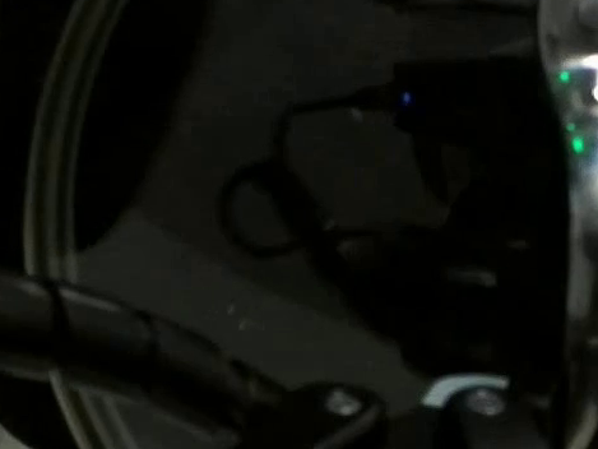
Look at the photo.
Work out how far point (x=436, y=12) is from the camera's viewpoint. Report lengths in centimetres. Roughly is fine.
20 centimetres

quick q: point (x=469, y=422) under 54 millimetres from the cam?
no

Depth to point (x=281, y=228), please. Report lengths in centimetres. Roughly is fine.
21 centimetres

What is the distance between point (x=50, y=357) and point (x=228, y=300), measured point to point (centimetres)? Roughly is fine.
9 centimetres

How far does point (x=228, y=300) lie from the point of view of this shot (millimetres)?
220 millimetres

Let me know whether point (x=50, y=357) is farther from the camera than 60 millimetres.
yes

